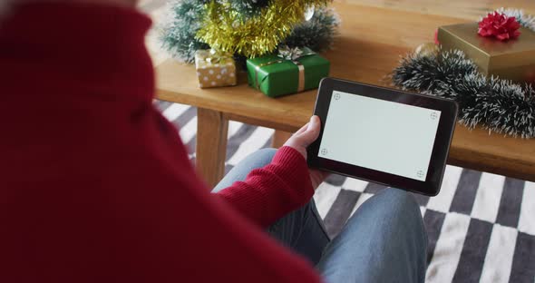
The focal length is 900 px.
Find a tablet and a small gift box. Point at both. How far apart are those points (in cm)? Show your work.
Tablet: at (384, 134), depth ~ 142.0 cm
Small gift box: at (286, 72), depth ~ 153.1 cm
Difference across the image ~ 18.4 cm
Depth difference = 153.1 - 142.0 = 11.1 cm
Distance = sqrt(difference across the image**2 + depth difference**2) = sqrt(18.4**2 + 11.1**2) = 21.5 cm
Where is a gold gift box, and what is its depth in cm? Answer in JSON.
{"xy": [214, 69], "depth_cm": 155.5}
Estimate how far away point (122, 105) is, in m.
0.85
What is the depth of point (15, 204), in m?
0.83
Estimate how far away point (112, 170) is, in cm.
84.6
